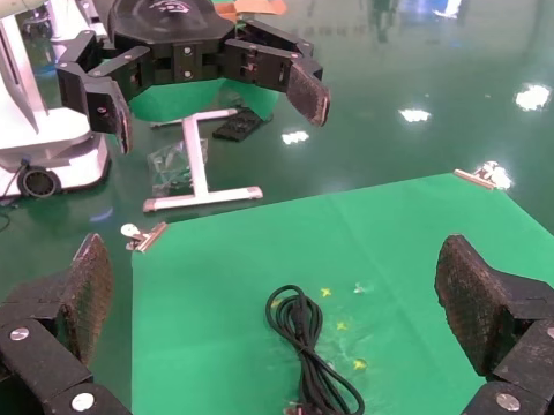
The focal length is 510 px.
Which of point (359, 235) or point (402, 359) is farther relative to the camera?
point (359, 235)

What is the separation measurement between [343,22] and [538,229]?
1.99m

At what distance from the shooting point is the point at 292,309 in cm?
63.3

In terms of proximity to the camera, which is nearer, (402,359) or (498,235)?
(402,359)

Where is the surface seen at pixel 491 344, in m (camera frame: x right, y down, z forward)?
(0.049, 0.031, 0.118)

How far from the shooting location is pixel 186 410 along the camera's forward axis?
523 millimetres

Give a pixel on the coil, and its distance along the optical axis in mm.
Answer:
(315, 357), 548 mm

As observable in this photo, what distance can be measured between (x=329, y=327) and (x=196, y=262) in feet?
0.75

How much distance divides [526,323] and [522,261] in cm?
67.1

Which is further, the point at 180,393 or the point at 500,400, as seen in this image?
the point at 180,393

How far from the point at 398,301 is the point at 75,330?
59.0 centimetres

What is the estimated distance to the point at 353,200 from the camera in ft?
2.85

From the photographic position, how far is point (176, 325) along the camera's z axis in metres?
0.63

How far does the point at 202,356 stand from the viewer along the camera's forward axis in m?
0.58

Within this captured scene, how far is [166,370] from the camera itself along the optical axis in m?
0.57

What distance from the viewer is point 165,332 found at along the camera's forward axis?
61.9 centimetres

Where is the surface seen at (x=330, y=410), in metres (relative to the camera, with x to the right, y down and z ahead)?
(0.052, 0.199, 0.491)

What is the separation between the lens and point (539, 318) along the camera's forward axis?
10.7cm
